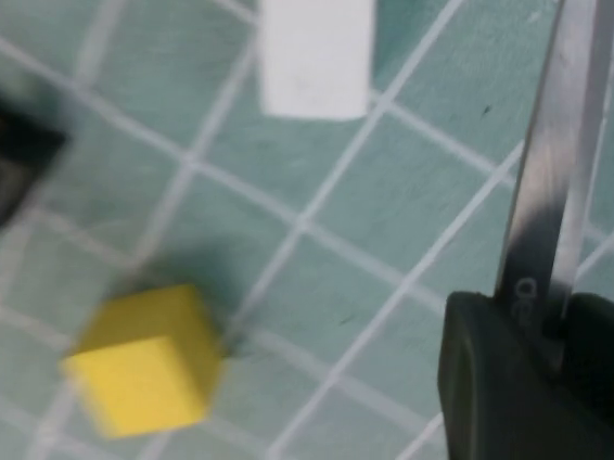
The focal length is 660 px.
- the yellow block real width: 1.9 inches
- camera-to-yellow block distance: 7.9 inches
